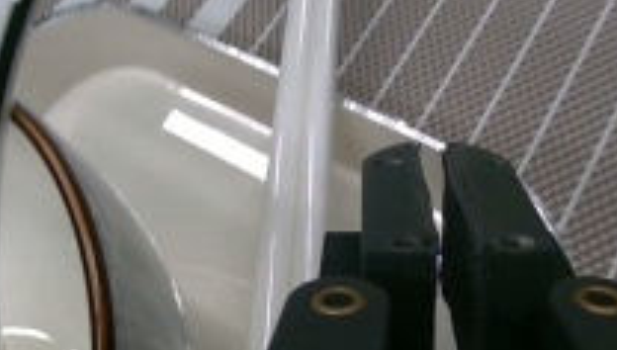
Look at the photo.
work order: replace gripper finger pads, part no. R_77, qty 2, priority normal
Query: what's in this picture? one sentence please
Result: a dark two-fingered gripper is in front of a shiny pale dish-like surface, with a brown-rimmed white object on the left, a whitish translucent bar running down the middle and a woven, striped surface behind.
Query: Can you see whether the point at x=553, y=143 or the point at x=345, y=34 is farther from the camera? Use a full sentence.
Result: Of the point at x=553, y=143 and the point at x=345, y=34, the one farther from the camera is the point at x=345, y=34.
Query: How far off is the point at x=197, y=140 from the point at x=369, y=87? Use a full sentence.
Result: The distance separating the point at x=369, y=87 and the point at x=197, y=140 is roughly 45 millimeters.
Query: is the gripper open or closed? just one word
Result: closed
Query: I'm checking: the point at x=197, y=140 further than 200 millimeters from the camera? Yes or no?
Result: No
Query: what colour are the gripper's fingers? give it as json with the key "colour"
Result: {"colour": "black"}
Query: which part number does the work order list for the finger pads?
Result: part no. R_77
